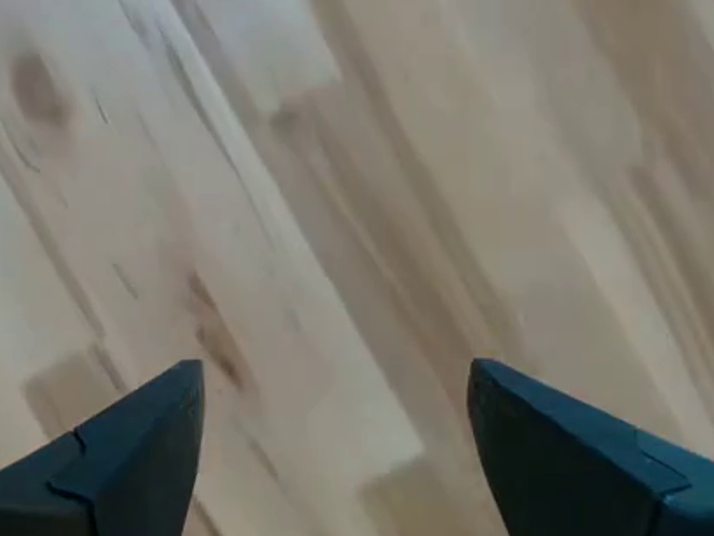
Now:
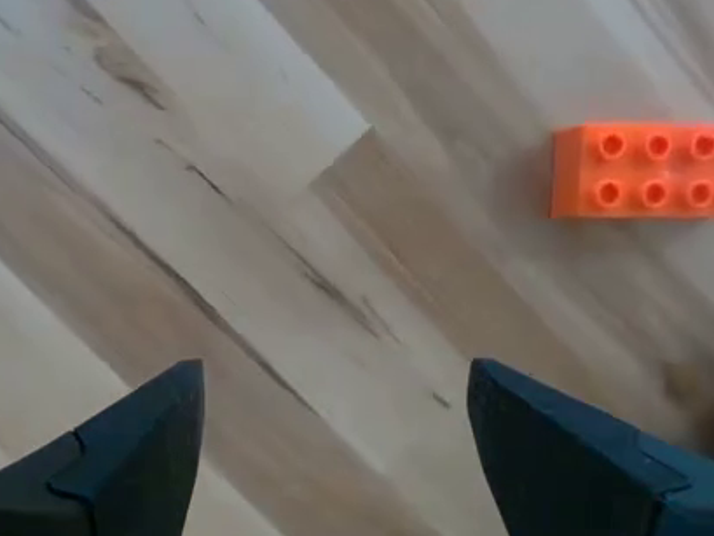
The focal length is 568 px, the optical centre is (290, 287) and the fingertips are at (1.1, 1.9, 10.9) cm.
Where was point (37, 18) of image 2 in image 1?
[157, 287]
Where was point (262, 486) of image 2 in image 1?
out of view
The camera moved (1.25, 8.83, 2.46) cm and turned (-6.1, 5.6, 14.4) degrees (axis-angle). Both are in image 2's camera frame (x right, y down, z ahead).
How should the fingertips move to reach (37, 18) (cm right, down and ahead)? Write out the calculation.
Same point in image 1: (157, 287)
Lens distortion: small
With the camera's turn undone = (157, 287) rotated by (6.1, -5.6, -14.4) degrees = (94, 267)
Disparity in y = 267 - 18 = 249 px
Pixels from centre = 267 - 287 = -20 px
Depth = (focal length * move down - pixels from centre * move ahead) / disparity = (568 * 8.83 - (-20) * 2.46) / 249 = (5015.44 - (-49.2)) / 249 = 5064.64 / 249 = 20.3 cm
Right of the camera: about -9.2 cm
Down from the camera: about -9.8 cm
Offset = (right, down, depth) - fingertips = (-9.2, -9.8, 20.3) - (1.1, 1.9, 10.9) = (-10.3, -11.7, 9.4) cm
Between the fingers? no
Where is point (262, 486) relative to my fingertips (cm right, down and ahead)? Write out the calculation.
Same point in image 1: out of view, so can't triangulate
Depth by eye: about 22.5 cm
Right of the camera = (x - centre x) * depth / focal length = (262 - 290) * 22.5 / 568 = -1.1 cm
Down from the camera = (y - centre y) * depth / focal length = (486 - 287) * 22.5 / 568 = 7.9 cm
Offset = (right, down, depth) - fingertips = (-1.1, 7.9, 22.5) - (1.1, 1.9, 10.9) = (-2.2, 6.0, 11.6) cm
Between the fingers? no
